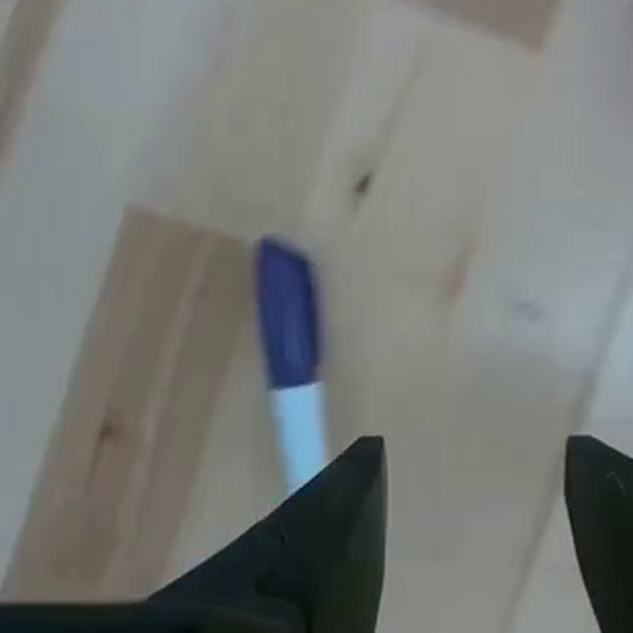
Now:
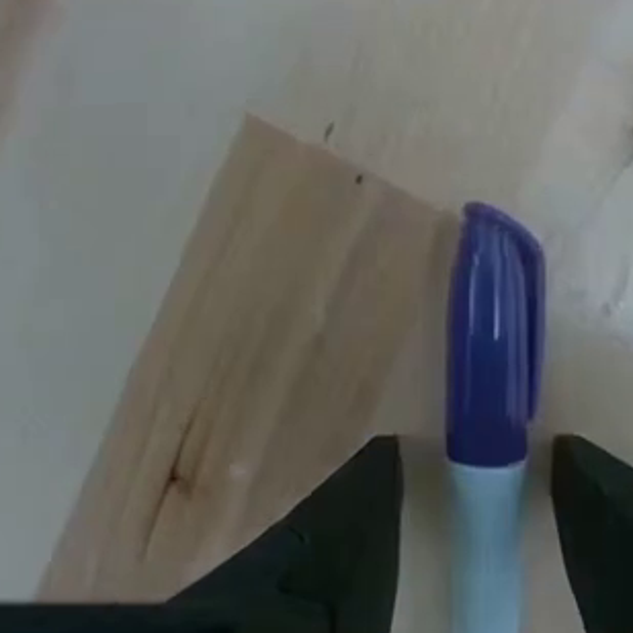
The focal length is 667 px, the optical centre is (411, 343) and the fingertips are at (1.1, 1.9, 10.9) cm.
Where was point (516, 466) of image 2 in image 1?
[309, 387]
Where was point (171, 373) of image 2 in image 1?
[98, 369]
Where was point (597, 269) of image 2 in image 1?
[346, 277]
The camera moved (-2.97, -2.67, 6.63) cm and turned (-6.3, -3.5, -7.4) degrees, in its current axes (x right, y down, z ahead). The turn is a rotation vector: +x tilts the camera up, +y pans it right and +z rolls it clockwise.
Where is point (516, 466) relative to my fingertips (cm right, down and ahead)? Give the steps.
Match in image 1: (309, 387)
Lens distortion: small
Corrected for the turn = (309, 387) rotated by (6.3, 3.5, 7.4) degrees = (350, 303)
Disparity in x = 350 - 516 = -166 px
Pixels from centre = 350 - 411 = -61 px
Depth = (focal length · move right - pixels from centre · move ahead) / disparity = (667 · (-2.97) - (-61) · 6.63) / (-166) = (-1980.99 - (-404.43)) / (-166) = -1576.56 / (-166) = 9.5 cm
Right of the camera = (x - centre x) · depth / focal length = (516 - 411) · 9.5 / 667 = 1.5 cm
Down from the camera = (y - centre y) · depth / focal length = (466 - 343) · 9.5 / 667 = 1.8 cm
From the fingertips = (right, down, depth) - fingertips = (1.5, 1.8, 9.5) - (1.1, 1.9, 10.9) = (0.4, -0.1, -1.4) cm
Between the fingers? yes
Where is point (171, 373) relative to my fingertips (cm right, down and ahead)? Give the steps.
Match in image 1: (98, 369)
Lens distortion: small
Corrected for the turn = (98, 369) rotated by (6.3, 3.5, 7.4) degrees = (149, 259)
Disparity in y = 259 - 373 = -114 px
Pixels from centre = 259 - 343 = -84 px
Depth = (focal length · move down - pixels from centre · move ahead) / disparity = (667 · (-2.67) - (-84) · 6.63) / (-114) = (-1780.89 - (-556.92)) / (-114) = -1223.97 / (-114) = 10.7 cm
Right of the camera = (x - centre x) · depth / focal length = (171 - 411) · 10.7 / 667 = -3.9 cm
Down from the camera = (y - centre y) · depth / focal length = (373 - 343) · 10.7 / 667 = 0.5 cm
From the fingertips = (right, down, depth) - fingertips = (-3.9, 0.5, 10.7) - (1.1, 1.9, 10.9) = (-5.0, -1.4, -0.2) cm
Between the fingers? maybe
